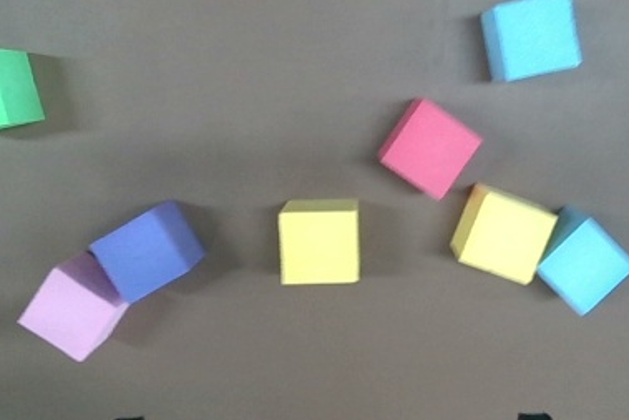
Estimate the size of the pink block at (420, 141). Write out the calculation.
Actual size: about 6.3 cm
Endpoints: (397, 126), (462, 170)
Size in pixels = sqrt((462 - 397)^2 + (170 - 126)^2) = 78 px
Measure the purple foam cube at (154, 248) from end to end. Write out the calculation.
Actual size: about 7.9 cm
Endpoints: (108, 276), (191, 227)
Size in pixels = sqrt((191 - 108)^2 + (276 - 227)^2) = 96 px
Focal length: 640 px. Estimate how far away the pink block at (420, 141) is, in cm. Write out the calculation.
Depth = focal length * actual size / size in pixels = 640 * 6.3 / 78 = 51.7 cm
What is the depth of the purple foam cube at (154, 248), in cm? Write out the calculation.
Depth = focal length * actual size / size in pixels = 640 * 7.9 / 96 = 52.7 cm
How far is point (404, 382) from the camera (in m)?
0.61
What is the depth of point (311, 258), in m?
0.53
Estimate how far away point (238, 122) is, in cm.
57.0
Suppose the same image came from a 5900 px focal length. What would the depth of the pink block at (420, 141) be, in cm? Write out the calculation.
Depth = focal length * actual size / size in pixels = 5900 * 6.3 / 78 = 476.5 cm
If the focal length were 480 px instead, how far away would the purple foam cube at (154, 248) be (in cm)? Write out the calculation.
Depth = focal length * actual size / size in pixels = 480 * 7.9 / 96 = 39.5 cm
